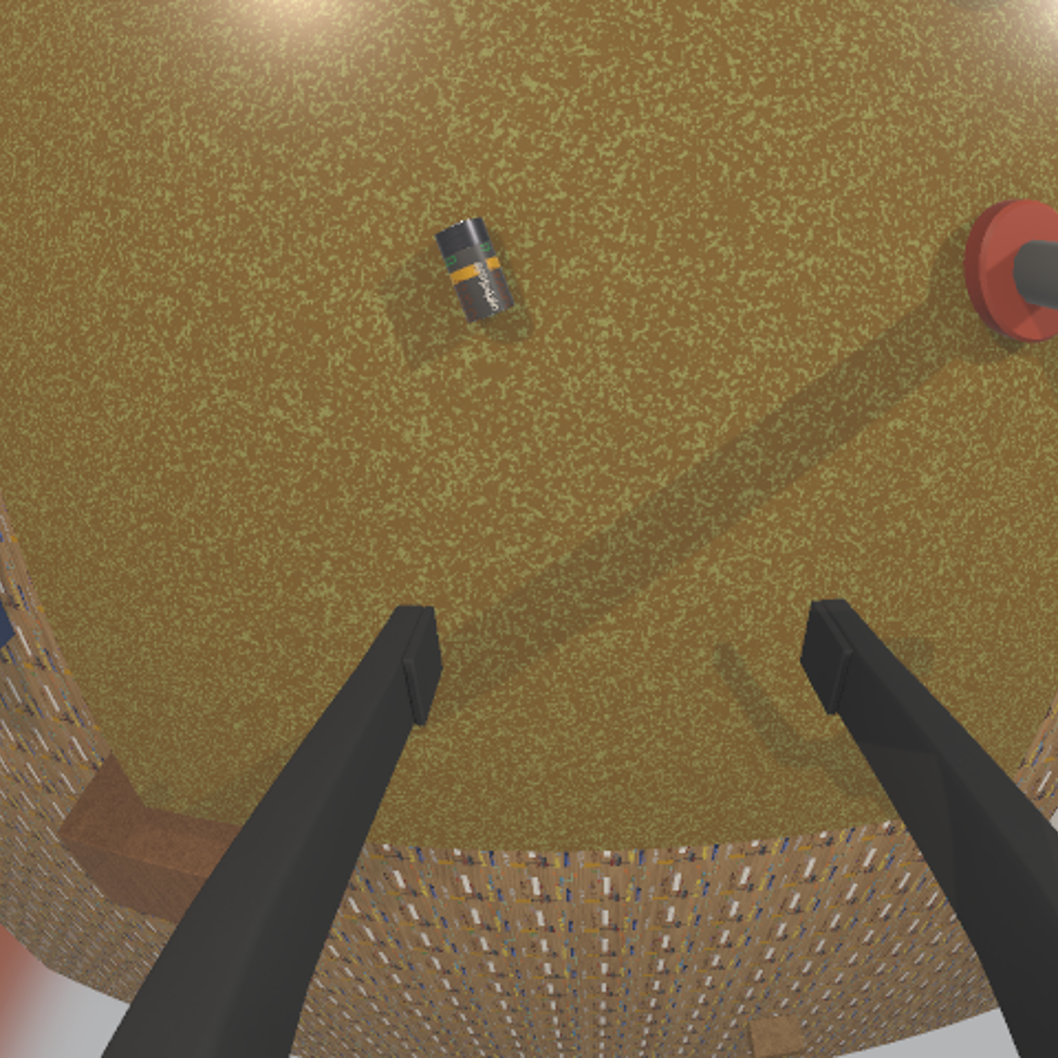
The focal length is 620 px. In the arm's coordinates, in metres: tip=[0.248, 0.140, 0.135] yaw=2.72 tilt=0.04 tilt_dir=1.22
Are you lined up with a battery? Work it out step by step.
Battery: pixel (474, 270)
Spot straight below the gripper: (595, 400)
Gap right in the picture ≈ -0.060 m
Gap up in the picture ≈ 0.075 m
Picture right, in the arm's axes = (cos(yaw), sin(yaw)) = (cos(2.72), sin(2.72)) = (-0.912, 0.409)
Picture up, in the arm's axes = (-sin(yaw), cos(yaw)) = (-0.409, -0.912)
Move = gap right × picture right + gap up × picture up = -0.060 × (-0.912, 0.409) + 0.075 × (-0.409, -0.912) = (0.024, -0.093) m
Goal = tip + move = (0.248, 0.140) + (0.024, -0.093) = (0.272, 0.047) m
Distance to move = √(0.024² + (-0.093)²) = 0.096 m
Lined up (within 0.02 m)? 0.096 ≥ 0.02, so no
